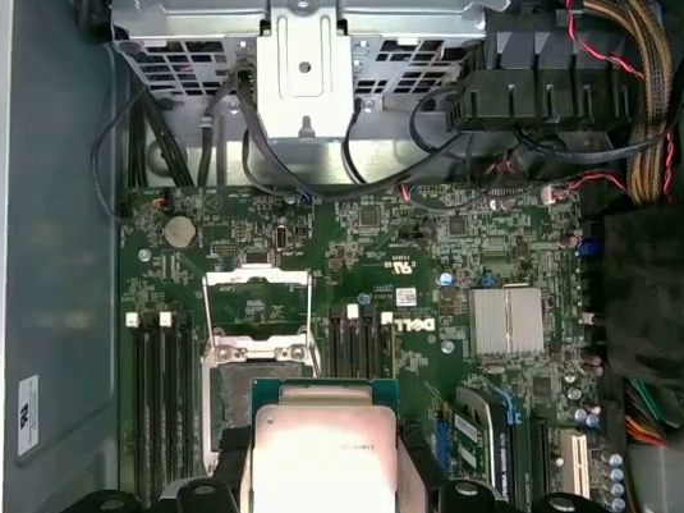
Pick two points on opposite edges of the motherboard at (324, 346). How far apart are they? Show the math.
Physical size ≈ 30.3 cm
Edges: (120, 346), (587, 346)
Size in the image = 587 − 120 = 467 px
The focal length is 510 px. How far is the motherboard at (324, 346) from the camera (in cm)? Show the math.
Distance = focal length × physical size / size in the image = 510 × 30.3 / 467 = 33.1 cm
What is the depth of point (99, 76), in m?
0.302
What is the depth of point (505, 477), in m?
0.256
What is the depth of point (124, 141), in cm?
34.5
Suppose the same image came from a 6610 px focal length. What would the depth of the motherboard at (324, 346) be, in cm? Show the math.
Distance = focal length × physical size / size in the image = 6610 × 30.3 / 467 = 428.9 cm
